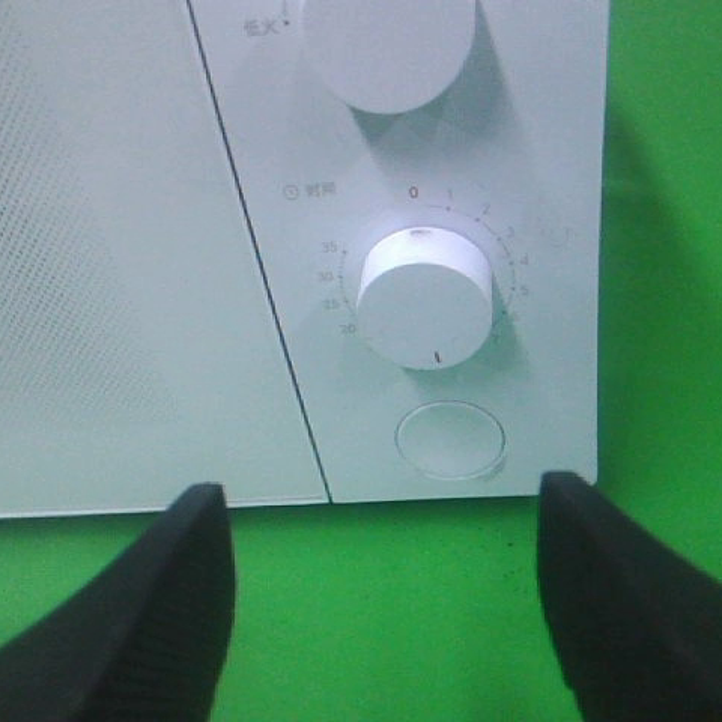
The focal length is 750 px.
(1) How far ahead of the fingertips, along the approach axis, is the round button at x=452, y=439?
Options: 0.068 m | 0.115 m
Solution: 0.115 m
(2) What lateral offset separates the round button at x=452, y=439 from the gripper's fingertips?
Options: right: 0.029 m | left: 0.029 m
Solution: right: 0.029 m
